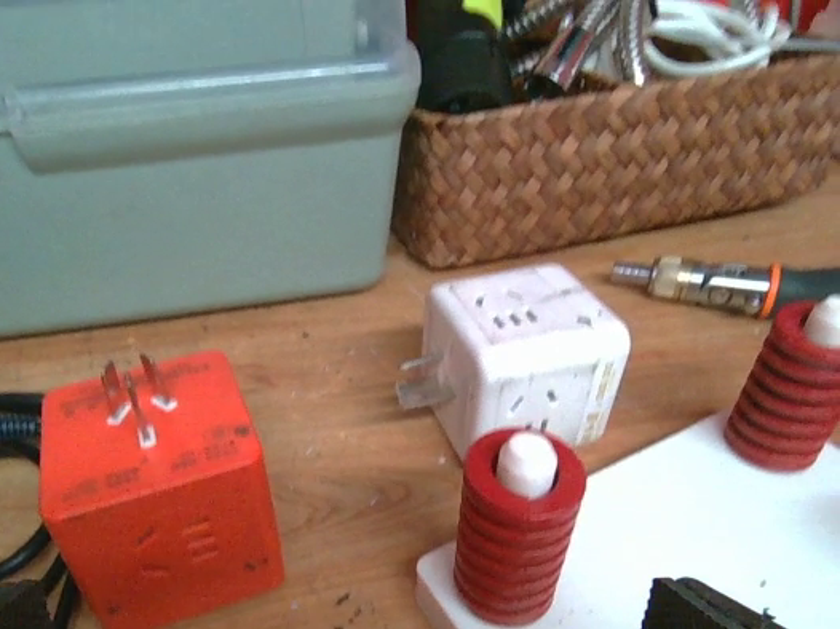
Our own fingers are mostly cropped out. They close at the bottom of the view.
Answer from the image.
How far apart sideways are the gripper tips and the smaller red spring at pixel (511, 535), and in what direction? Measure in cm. Right by 4 centimeters
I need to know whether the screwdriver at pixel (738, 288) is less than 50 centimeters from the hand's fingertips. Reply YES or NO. YES
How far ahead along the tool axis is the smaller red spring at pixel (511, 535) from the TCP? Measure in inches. 2 inches
